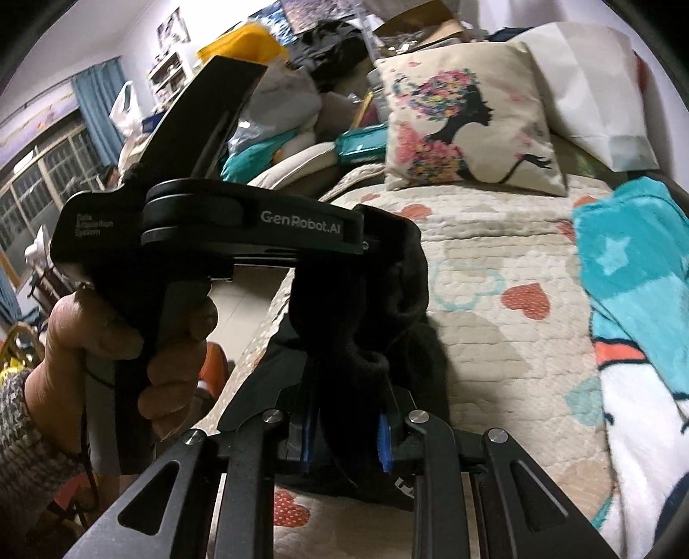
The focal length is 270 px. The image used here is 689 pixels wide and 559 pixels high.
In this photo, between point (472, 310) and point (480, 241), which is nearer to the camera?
point (472, 310)

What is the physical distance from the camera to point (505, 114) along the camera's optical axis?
32.9 centimetres

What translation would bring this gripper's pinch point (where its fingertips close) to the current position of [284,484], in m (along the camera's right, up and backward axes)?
(-0.053, -0.138, -0.067)

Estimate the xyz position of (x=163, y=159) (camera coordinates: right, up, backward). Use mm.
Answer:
(-66, 51, -72)

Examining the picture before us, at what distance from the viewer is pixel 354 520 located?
162 mm

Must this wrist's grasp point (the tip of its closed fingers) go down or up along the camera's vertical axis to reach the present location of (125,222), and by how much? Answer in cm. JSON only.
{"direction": "up", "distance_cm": 6.1}

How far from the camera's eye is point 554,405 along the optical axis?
17.0 cm

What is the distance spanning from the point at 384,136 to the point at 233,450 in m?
0.678

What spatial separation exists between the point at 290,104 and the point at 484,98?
611mm

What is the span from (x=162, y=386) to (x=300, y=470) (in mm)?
79

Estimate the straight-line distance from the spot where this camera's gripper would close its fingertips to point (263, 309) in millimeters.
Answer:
888

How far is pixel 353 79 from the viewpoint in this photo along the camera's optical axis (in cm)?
80.0

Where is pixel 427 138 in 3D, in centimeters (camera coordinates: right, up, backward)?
(16.6, 29.9, -42.2)

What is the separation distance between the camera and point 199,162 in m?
0.081

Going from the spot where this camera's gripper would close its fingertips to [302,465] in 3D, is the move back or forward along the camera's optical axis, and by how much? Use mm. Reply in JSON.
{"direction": "back", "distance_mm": 64}

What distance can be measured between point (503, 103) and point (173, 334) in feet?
1.890

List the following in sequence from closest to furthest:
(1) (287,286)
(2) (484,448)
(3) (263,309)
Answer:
1. (2) (484,448)
2. (1) (287,286)
3. (3) (263,309)

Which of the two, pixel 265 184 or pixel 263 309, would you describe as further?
pixel 263 309

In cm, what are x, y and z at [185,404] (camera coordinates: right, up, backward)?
(-7.6, -5.3, -10.5)

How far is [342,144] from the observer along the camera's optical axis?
609 millimetres

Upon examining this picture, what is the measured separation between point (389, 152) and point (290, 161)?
26.0 cm

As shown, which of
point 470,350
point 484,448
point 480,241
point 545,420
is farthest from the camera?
point 480,241

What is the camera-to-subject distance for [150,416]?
3.59 inches

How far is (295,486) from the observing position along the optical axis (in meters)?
0.190

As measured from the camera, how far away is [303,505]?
0.594 ft

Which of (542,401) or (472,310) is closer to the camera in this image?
(542,401)

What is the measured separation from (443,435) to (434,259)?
1.044ft
